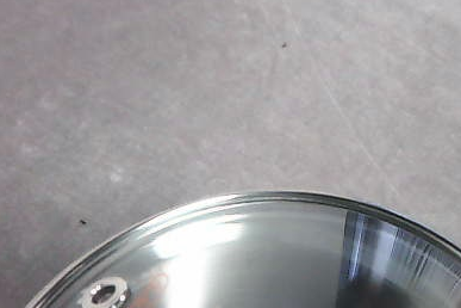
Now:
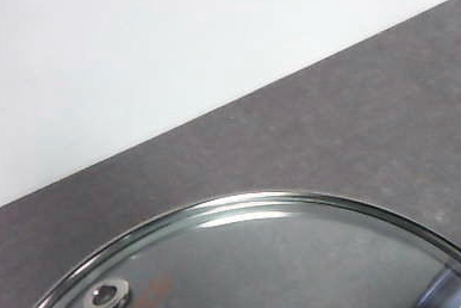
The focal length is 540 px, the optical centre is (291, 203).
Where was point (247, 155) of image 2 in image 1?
out of view
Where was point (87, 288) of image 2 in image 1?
moved
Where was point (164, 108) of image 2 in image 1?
out of view
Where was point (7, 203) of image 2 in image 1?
out of view
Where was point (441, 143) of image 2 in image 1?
[120, 65]
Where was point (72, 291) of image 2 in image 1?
moved
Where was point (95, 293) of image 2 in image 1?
moved
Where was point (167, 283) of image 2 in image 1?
moved
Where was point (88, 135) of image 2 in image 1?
out of view
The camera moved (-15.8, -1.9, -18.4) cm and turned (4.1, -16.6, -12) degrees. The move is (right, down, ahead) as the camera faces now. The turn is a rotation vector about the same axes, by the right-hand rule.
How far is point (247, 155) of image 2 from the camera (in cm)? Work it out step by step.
Match in image 1: out of view, so can't triangulate
Depth by eye: about 61.8 cm
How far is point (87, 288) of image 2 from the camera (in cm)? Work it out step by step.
Match in image 1: it moved, so can't triangulate
Depth by eye: about 16.0 cm
